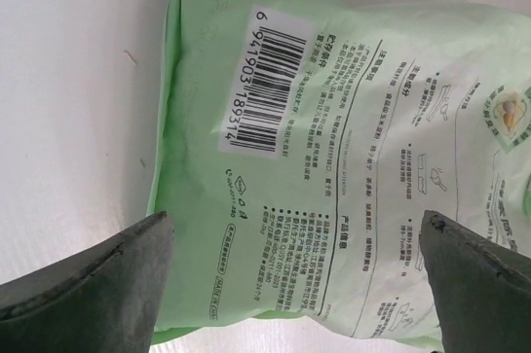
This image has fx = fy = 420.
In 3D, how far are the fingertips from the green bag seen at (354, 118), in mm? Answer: 96 mm
